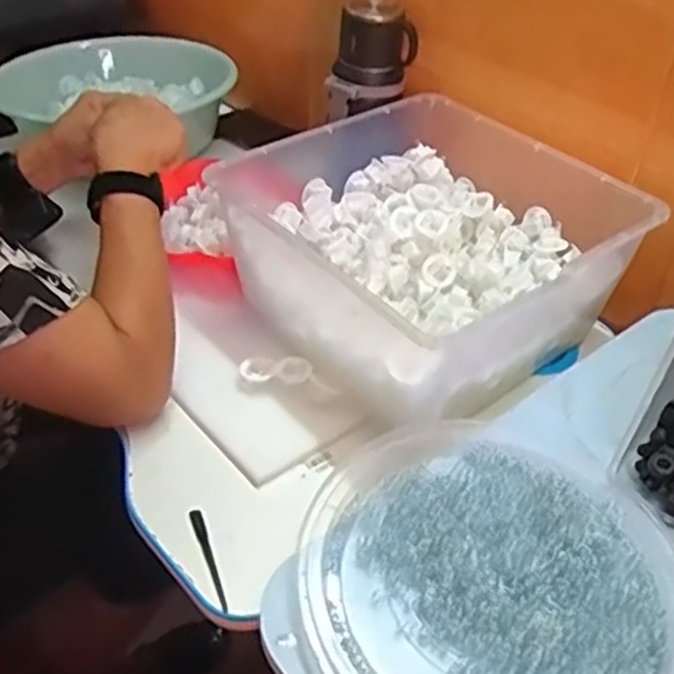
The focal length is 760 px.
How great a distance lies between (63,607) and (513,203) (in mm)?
711

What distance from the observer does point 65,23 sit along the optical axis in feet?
3.831

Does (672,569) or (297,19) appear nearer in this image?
(672,569)

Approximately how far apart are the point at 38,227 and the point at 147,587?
41.6 centimetres

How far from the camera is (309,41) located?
97.0cm

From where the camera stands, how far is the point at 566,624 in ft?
1.417

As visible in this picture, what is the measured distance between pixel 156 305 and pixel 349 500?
0.838 ft

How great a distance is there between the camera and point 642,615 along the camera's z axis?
44.5cm

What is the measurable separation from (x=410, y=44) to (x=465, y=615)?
58.6 centimetres

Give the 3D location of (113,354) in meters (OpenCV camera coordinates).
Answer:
(-0.181, 0.014, 0.615)

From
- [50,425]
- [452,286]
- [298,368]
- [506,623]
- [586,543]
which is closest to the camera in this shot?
[506,623]

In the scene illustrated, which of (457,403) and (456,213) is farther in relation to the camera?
(456,213)

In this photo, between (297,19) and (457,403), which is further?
(297,19)

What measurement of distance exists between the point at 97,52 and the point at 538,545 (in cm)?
88.8

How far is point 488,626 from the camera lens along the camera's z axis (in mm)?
430

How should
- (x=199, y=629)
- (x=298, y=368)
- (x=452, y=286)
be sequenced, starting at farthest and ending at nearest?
(x=199, y=629) > (x=452, y=286) > (x=298, y=368)

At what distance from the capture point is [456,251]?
76.7 cm

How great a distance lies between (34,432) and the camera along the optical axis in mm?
896

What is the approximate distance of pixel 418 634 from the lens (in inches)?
17.19

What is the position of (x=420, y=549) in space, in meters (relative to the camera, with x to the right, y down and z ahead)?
(0.051, 0.131, 0.465)

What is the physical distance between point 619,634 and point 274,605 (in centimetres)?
20.1

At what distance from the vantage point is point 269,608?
447 mm

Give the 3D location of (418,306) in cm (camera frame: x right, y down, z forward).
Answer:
(8.0, -3.0, 75.0)
